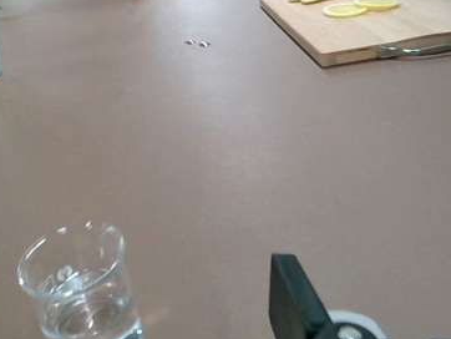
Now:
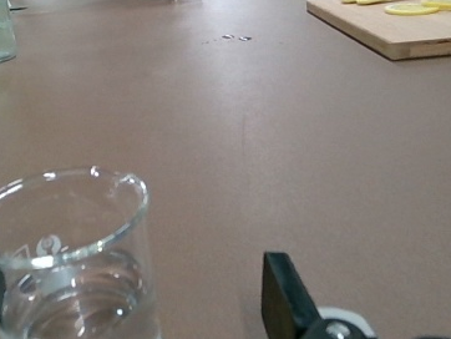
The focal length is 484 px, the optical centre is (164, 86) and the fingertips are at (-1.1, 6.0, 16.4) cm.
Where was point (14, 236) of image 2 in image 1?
[43, 272]
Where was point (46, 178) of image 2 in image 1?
[59, 233]
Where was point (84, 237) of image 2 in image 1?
[89, 261]
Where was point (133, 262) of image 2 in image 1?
[119, 278]
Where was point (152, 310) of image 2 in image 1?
[133, 307]
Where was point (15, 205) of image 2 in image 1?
[41, 253]
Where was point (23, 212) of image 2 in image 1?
[46, 256]
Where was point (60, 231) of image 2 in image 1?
[71, 262]
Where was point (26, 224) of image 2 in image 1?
[49, 263]
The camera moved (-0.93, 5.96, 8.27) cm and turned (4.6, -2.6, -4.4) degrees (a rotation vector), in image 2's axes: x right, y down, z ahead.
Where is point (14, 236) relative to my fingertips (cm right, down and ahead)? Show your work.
In image 1: (43, 272)
Lens distortion: small
Without the rotation = (43, 272) rotated by (-4.6, 2.6, 4.4) degrees = (47, 306)
Disparity in y = 306 - 236 = 70 px
Pixels from centre = 306 - 86 = 220 px
Depth = (focal length * move down - pixels from centre * move ahead) / disparity = (484 * 5.96 - 220 * 8.27) / 70 = (2884.64 - 1819.4) / 70 = 1065.24 / 70 = 15.2 cm
Right of the camera = (x - centre x) * depth / focal length = (14 - 164) * 15.2 / 484 = -4.7 cm
Down from the camera = (y - centre y) * depth / focal length = (236 - 86) * 15.2 / 484 = 4.7 cm
Offset = (right, down, depth) - fingertips = (-4.7, 4.7, 15.2) - (-1.1, 6.0, 16.4) = (-3.6, -1.3, -1.2) cm
Would closing now pinch that exact spot? maybe
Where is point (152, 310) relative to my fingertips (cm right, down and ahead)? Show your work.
In image 1: (133, 307)
Lens distortion: small
Without the rotation = (133, 307) rotated by (-4.6, 2.6, 4.4) degrees = (135, 353)
Disparity in y = 353 - 310 = 43 px
Pixels from centre = 353 - 86 = 267 px
Depth = (focal length * move down - pixels from centre * move ahead) / disparity = (484 * 5.96 - 267 * 8.27) / 43 = (2884.64 - 2208.09) / 43 = 676.55 / 43 = 15.7 cm
Right of the camera = (x - centre x) * depth / focal length = (152 - 164) * 15.7 / 484 = -0.4 cm
Down from the camera = (y - centre y) * depth / focal length = (310 - 86) * 15.7 / 484 = 7.3 cm
Offset = (right, down, depth) - fingertips = (-0.4, 7.3, 15.7) - (-1.1, 6.0, 16.4) = (0.7, 1.3, -0.7) cm
Would closing now pinch that exact spot? maybe
